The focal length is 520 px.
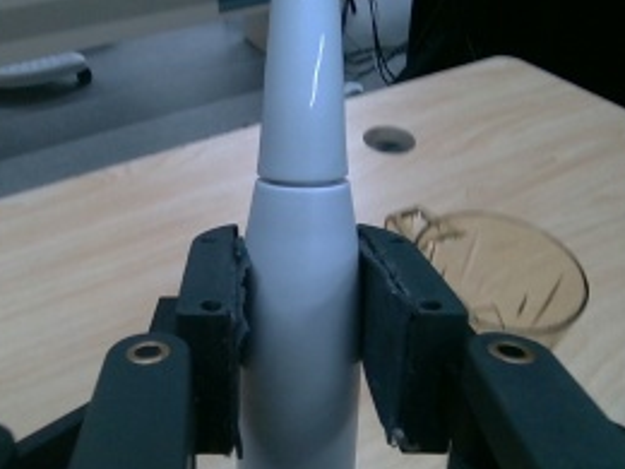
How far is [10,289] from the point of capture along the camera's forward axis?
345mm

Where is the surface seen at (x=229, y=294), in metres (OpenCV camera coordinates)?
(-0.013, 0.009, 0.078)

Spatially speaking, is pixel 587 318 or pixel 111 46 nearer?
pixel 587 318

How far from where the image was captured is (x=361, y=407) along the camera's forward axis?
0.303m

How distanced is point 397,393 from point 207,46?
6.731ft

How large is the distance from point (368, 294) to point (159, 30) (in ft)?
4.645

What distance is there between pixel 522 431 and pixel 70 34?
1402 mm

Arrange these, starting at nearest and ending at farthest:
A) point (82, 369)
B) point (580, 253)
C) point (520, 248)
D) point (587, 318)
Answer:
point (520, 248) < point (82, 369) < point (587, 318) < point (580, 253)

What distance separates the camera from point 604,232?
0.432 m

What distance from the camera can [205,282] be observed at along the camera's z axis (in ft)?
0.267

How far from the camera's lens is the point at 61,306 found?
338mm

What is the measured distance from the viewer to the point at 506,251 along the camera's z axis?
28.6 cm

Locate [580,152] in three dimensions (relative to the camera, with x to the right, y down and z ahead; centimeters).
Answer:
(24.3, -7.5, 51.4)

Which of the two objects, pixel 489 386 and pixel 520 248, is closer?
pixel 489 386

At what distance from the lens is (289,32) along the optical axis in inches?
3.52

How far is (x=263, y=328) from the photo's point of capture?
94 mm

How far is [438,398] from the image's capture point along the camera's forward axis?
0.267ft

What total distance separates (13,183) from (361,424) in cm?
131.7

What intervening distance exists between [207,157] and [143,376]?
42.9 cm

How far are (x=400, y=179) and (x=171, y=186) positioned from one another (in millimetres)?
198

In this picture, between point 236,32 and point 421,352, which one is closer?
point 421,352

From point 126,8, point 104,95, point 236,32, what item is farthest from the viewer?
point 236,32

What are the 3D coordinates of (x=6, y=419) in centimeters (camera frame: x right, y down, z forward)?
(-17.5, 10.6, 27.5)
